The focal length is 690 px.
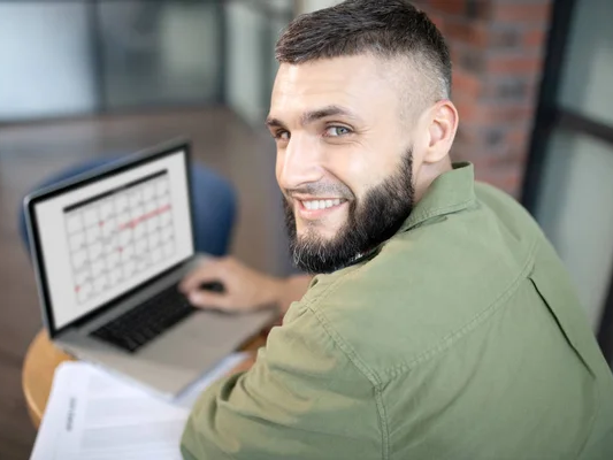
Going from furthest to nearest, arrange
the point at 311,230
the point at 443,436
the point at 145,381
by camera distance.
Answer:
the point at 145,381 > the point at 311,230 > the point at 443,436

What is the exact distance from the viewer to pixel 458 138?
2376 mm

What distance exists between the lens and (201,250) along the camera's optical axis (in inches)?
79.4

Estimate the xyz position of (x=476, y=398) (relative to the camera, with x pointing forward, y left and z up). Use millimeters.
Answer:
(886, -218, -216)

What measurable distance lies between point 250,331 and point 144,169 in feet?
1.34

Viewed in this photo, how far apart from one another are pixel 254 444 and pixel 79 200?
613 mm

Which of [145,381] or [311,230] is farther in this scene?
[145,381]

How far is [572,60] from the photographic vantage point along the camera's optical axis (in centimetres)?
220

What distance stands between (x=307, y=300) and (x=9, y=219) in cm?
316

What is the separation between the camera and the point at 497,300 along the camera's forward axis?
94 cm

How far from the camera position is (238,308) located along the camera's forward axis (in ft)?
4.98

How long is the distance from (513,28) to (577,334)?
1.37m

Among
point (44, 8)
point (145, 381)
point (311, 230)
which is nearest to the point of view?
point (311, 230)

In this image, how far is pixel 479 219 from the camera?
1.03 metres

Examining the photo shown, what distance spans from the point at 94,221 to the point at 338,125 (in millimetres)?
586

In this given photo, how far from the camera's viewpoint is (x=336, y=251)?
1.05 m

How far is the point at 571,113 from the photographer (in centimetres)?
222

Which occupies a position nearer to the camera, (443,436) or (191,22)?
(443,436)

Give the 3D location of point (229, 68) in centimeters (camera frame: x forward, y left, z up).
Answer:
(553, 62, 130)

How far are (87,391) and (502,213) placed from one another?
82 centimetres

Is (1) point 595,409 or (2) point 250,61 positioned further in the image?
(2) point 250,61

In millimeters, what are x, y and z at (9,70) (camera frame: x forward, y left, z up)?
(5010, 2178, 1169)

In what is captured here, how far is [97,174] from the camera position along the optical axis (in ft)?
4.28
